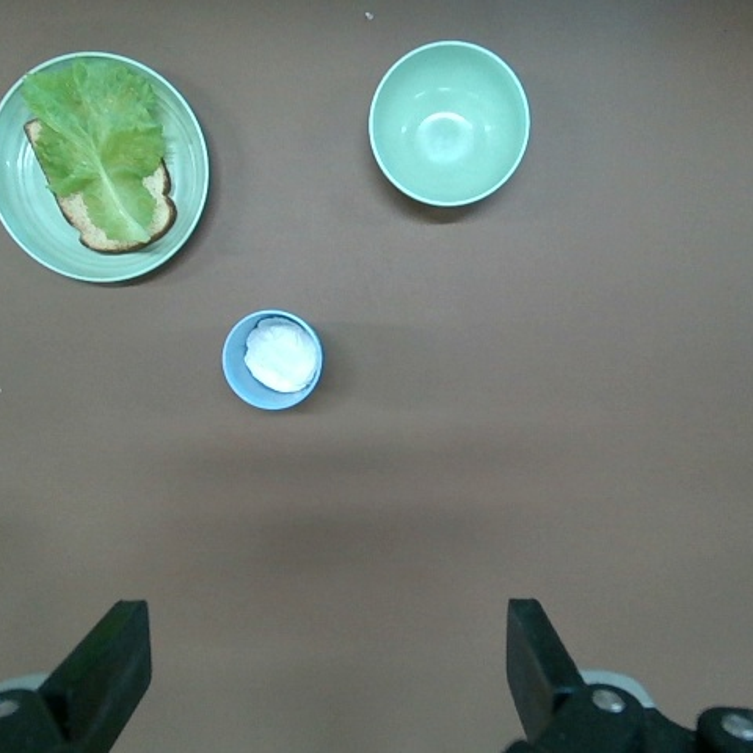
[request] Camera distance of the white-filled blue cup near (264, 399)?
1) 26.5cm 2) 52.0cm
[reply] 2
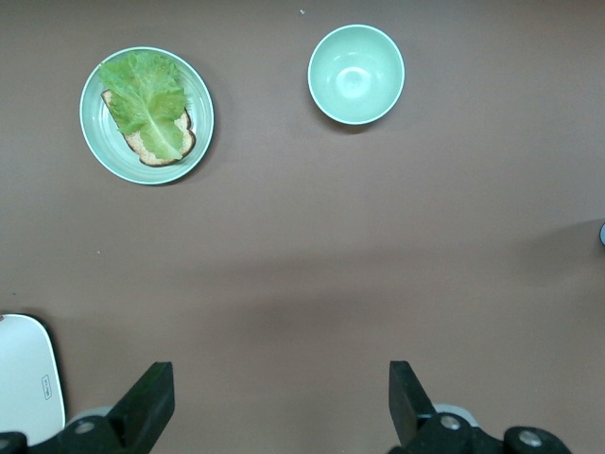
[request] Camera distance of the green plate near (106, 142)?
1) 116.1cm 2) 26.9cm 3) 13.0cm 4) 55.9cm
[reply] 4
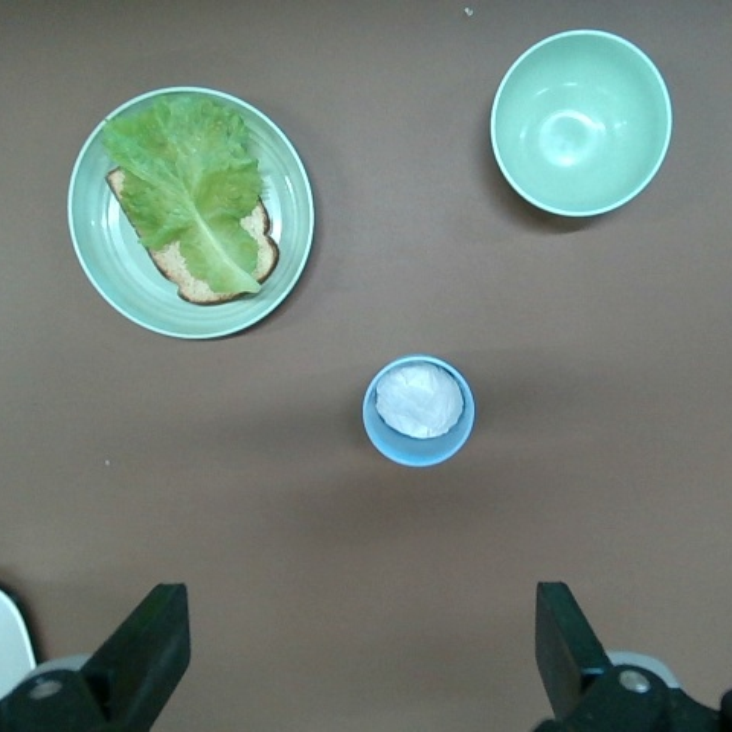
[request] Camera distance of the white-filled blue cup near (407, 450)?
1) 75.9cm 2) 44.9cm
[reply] 2
